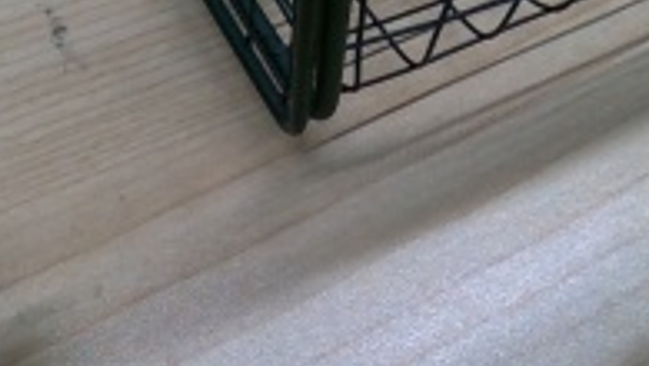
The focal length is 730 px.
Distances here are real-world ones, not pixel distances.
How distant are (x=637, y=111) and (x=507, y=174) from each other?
0.027m

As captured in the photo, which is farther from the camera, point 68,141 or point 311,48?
point 68,141

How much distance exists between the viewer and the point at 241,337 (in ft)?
0.333

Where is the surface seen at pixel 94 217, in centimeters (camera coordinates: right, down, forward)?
(-3.6, 0.5, 11.0)

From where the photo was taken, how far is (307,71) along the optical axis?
0.096 m

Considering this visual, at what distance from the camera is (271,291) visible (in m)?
0.105

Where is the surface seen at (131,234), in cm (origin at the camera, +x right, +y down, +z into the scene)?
(-3.0, 0.8, 10.8)

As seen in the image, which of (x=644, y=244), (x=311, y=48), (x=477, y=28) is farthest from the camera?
(x=477, y=28)

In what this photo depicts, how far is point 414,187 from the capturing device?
0.116m

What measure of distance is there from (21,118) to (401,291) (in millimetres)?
68

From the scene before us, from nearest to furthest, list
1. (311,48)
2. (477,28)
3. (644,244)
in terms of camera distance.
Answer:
(311,48) < (644,244) < (477,28)

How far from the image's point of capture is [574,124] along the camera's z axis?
4.90 inches

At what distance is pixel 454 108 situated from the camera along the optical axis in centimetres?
12.5

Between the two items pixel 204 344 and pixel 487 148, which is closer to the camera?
pixel 204 344

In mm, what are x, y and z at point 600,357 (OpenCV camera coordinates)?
(39, 25, 104)

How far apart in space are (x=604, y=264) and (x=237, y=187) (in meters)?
0.057

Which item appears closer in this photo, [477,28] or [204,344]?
[204,344]

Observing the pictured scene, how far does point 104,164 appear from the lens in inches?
4.51

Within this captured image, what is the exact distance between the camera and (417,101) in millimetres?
125

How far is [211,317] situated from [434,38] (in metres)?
0.060

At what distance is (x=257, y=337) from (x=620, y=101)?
0.242ft

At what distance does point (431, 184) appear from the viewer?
11.7cm

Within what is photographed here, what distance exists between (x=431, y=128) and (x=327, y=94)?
1.11 inches
